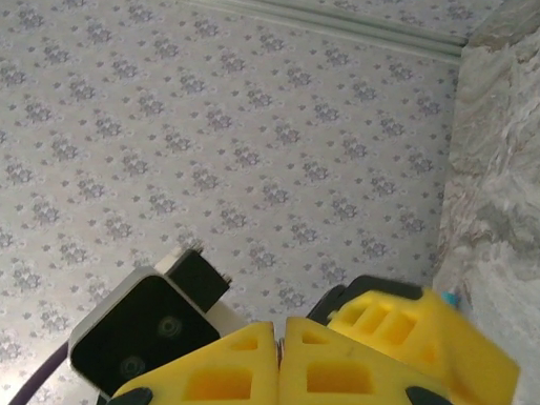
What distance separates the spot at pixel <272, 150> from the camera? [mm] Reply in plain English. The estimated depth of the spot at pixel <272, 150> from the camera is 755 mm.
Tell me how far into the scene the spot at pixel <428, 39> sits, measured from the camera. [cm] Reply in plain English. In this image, the depth of the spot at pixel <428, 39> is roughly 77.3 cm.
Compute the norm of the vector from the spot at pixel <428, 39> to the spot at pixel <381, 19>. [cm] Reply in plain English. As the crow flies, the spot at pixel <428, 39> to the spot at pixel <381, 19> is 9.9 cm.
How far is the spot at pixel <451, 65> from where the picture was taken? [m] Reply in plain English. From the lens, the spot at pixel <451, 65> is about 0.789 m away.
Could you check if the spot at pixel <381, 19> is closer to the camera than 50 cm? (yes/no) No.
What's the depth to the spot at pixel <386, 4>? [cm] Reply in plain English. Looking through the camera, the spot at pixel <386, 4> is about 72.0 cm away.
